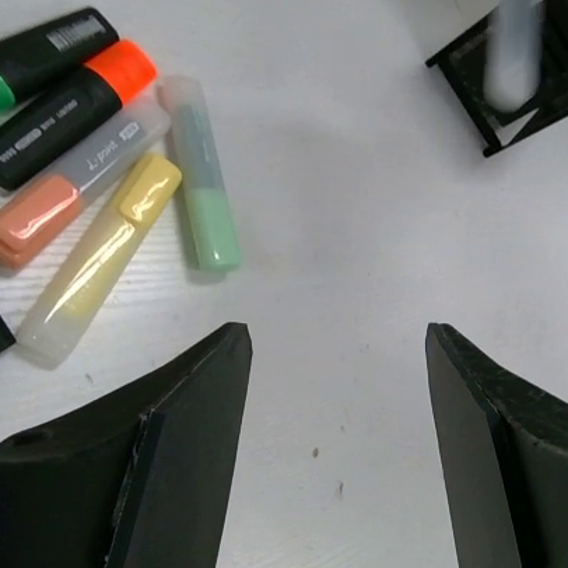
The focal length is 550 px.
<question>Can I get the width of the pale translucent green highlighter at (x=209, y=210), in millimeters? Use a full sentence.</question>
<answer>The pale translucent green highlighter at (x=209, y=210) is roughly 20 millimeters across.</answer>
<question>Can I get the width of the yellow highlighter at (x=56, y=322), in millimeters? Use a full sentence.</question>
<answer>The yellow highlighter at (x=56, y=322) is roughly 24 millimeters across.</answer>
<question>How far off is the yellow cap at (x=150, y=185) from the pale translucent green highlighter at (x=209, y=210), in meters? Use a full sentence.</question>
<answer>From the pale translucent green highlighter at (x=209, y=210) to the yellow cap at (x=150, y=185) it is 0.03 meters.</answer>
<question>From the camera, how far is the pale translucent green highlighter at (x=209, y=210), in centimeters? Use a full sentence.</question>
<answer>The distance from the camera to the pale translucent green highlighter at (x=209, y=210) is 30 centimeters.</answer>
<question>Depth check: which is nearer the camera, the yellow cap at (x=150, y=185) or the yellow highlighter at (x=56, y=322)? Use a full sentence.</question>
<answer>In this photo, of the yellow cap at (x=150, y=185) and the yellow highlighter at (x=56, y=322), the one closer to the camera is the yellow highlighter.</answer>
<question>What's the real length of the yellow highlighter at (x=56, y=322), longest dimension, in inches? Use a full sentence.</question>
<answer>From one end to the other, the yellow highlighter at (x=56, y=322) is roughly 5 inches.</answer>
